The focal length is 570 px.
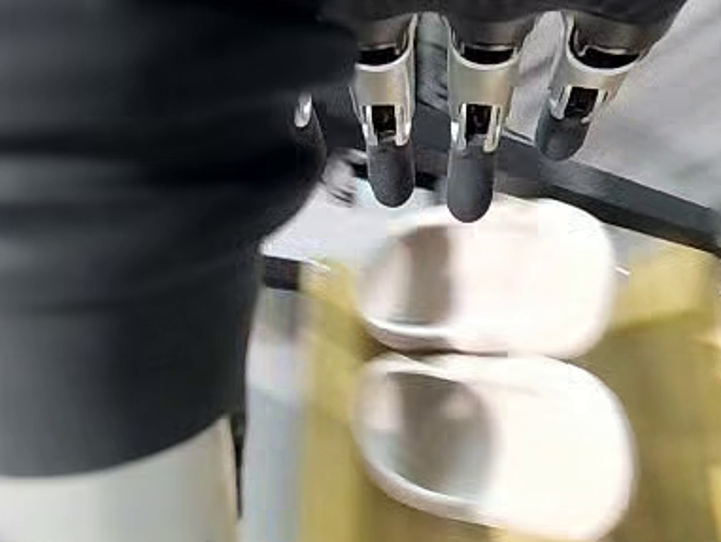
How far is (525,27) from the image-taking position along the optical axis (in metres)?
0.10

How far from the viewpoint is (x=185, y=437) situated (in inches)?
2.60

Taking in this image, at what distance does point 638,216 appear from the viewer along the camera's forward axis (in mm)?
365

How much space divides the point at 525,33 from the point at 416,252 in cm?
29.8

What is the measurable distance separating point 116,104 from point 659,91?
909 millimetres

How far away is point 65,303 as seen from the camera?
0.175 feet

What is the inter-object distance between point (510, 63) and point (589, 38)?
0.079ft

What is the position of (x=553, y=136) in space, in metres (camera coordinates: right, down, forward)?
(0.053, -0.037, 0.149)

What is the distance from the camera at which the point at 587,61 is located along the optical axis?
11.1cm

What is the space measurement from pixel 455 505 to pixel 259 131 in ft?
1.08

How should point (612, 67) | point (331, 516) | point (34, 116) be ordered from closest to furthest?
point (34, 116) < point (612, 67) < point (331, 516)

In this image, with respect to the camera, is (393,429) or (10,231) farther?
(393,429)

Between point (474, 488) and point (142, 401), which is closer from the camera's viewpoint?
point (142, 401)

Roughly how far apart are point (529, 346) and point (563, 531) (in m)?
0.09

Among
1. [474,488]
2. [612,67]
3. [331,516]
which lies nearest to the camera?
[612,67]

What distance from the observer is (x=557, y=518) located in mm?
273

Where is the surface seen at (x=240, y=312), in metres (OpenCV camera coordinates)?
(-0.013, 0.005, 0.066)

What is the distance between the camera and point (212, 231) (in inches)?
2.21

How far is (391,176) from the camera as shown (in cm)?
15.8

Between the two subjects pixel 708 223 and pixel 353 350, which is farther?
pixel 353 350

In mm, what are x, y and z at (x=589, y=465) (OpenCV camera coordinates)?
(110, 94, 270)

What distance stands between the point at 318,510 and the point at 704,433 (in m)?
0.30

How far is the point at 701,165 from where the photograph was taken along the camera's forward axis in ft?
2.34
